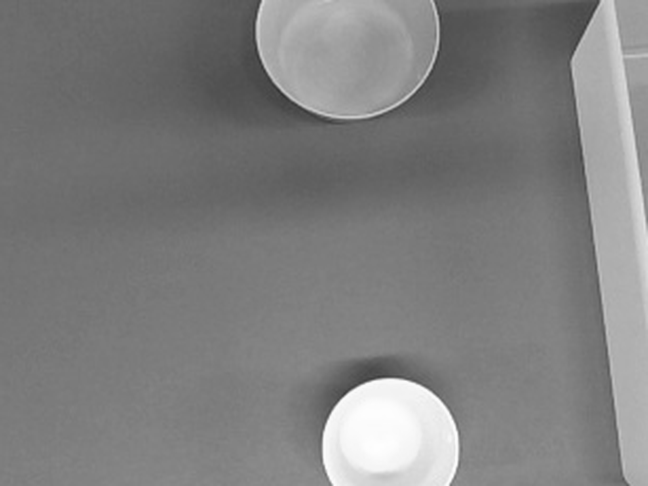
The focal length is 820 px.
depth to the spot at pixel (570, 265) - 55.3 centimeters
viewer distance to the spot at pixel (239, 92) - 57.5 centimeters
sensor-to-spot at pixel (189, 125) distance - 57.1 centimeters
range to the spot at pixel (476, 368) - 54.2 centimeters
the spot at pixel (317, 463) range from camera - 53.3 centimeters
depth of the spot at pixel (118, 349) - 54.6 centimeters
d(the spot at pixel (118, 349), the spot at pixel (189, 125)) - 16.0 centimeters
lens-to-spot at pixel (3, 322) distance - 55.0 centimeters
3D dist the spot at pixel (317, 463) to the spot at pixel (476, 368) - 12.2 centimeters
